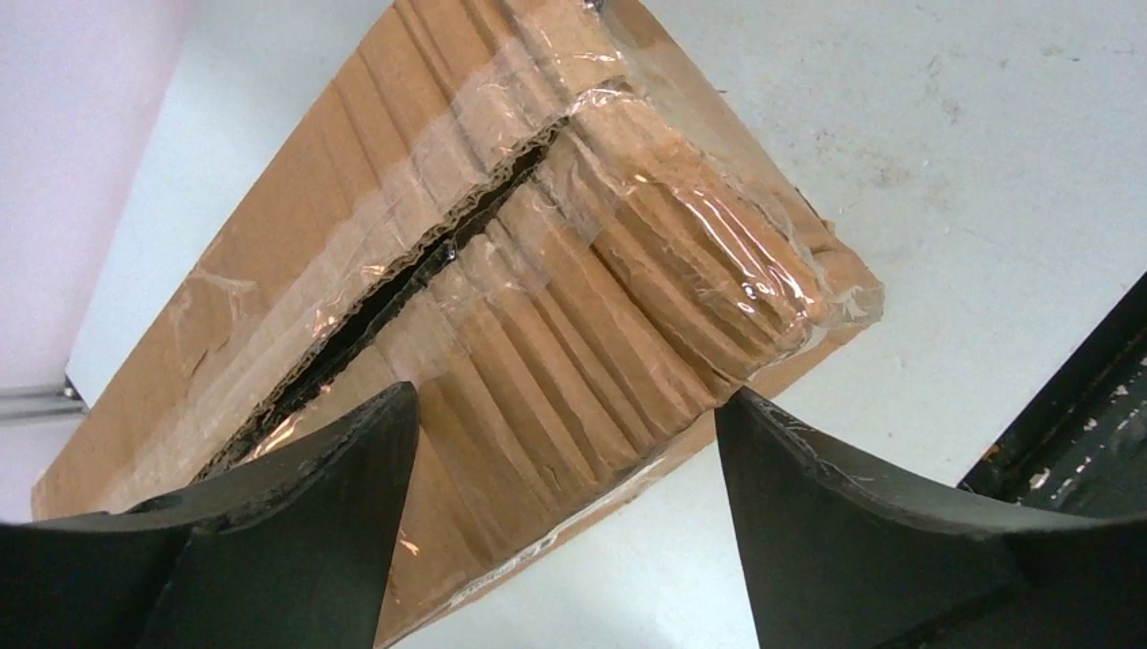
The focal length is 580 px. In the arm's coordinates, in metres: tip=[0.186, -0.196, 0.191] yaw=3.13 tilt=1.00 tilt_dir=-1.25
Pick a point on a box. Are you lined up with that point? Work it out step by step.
Box: pixel (524, 237)
Going straight down, the gripper lands at: (568, 395)
Error right in the picture ≈ 0.002 m
Error up in the picture ≈ 0.037 m
Picture right, in the arm's axes = (cos(yaw), sin(yaw)) = (cos(3.13), sin(3.13)) = (-1.000, 0.012)
Picture up, in the arm's axes = (-sin(yaw), cos(yaw)) = (-0.012, -1.000)
Move = error right × picture right + error up × picture up = 0.002 × (-1.000, 0.012) + 0.037 × (-0.012, -1.000) = (-0.002, -0.037) m
New position = tip + move = (0.186, -0.196) + (-0.002, -0.037) = (0.184, -0.233) m
Distance to move = √((-0.002)² + (-0.037)²) = 0.037 m
Lined up (within 0.02 m)? 0.037 ≥ 0.02, so no
